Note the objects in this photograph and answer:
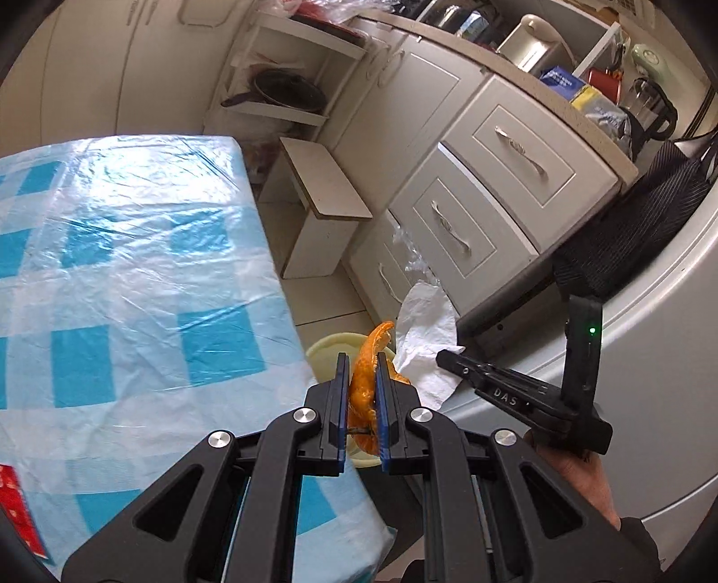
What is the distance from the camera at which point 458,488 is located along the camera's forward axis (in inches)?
1.87

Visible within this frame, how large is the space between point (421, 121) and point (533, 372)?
23.58 inches

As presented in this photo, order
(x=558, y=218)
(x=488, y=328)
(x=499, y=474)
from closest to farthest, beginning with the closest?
(x=499, y=474) < (x=558, y=218) < (x=488, y=328)

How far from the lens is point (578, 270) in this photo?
16.12 inches

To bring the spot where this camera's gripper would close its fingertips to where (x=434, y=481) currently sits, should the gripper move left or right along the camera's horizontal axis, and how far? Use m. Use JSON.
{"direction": "right", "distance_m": 0.018}

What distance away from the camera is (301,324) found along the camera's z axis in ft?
2.40

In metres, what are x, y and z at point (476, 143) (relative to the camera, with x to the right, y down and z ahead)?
(0.247, -0.309, 0.478)

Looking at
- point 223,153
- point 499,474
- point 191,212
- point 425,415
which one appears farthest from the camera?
point 223,153

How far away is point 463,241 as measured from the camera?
1.746 feet

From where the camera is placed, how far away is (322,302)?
0.81 meters

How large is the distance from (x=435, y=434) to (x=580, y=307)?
15.5 centimetres

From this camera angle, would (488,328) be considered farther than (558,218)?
Yes

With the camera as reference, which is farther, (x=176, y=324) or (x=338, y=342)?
(x=338, y=342)

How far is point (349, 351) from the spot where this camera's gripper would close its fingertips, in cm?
35.4

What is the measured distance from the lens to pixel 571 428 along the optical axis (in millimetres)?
126

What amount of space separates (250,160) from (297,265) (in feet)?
1.41

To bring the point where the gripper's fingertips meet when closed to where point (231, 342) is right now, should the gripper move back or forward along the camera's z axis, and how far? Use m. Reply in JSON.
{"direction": "forward", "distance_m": 0.049}

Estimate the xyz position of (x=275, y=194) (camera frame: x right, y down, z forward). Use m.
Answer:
(-0.290, -0.342, 0.906)

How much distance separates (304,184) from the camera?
65.1 centimetres

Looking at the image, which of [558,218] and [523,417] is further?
[558,218]

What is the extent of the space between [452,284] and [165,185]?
1.805 ft

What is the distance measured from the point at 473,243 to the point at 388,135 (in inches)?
14.82

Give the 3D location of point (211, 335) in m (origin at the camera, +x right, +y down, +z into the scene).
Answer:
(-0.103, 0.031, 0.175)

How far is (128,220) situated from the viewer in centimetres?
18.1

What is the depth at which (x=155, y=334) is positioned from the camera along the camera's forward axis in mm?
152

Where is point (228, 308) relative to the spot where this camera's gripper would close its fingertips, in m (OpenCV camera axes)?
(-0.097, -0.022, 0.063)

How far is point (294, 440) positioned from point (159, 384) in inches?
5.16
